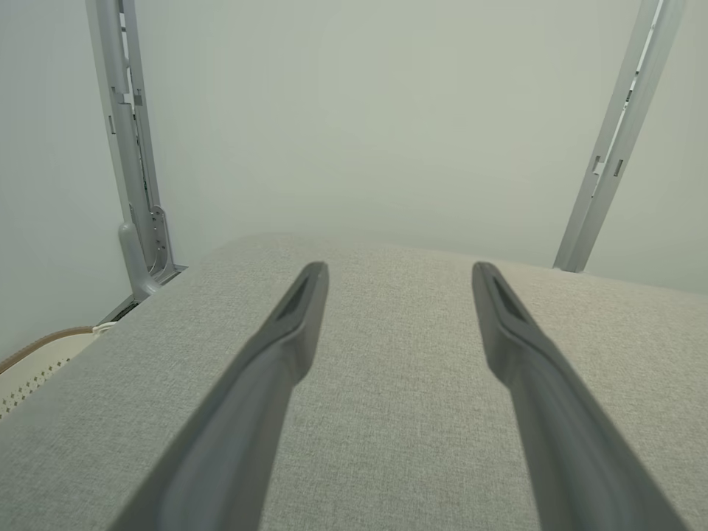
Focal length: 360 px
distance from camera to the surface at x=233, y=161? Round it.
81 centimetres
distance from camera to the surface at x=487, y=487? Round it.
22 centimetres
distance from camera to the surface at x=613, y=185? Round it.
68 centimetres
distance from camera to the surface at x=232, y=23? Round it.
68 centimetres
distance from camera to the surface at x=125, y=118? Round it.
73 centimetres
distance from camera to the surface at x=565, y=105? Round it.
64 centimetres
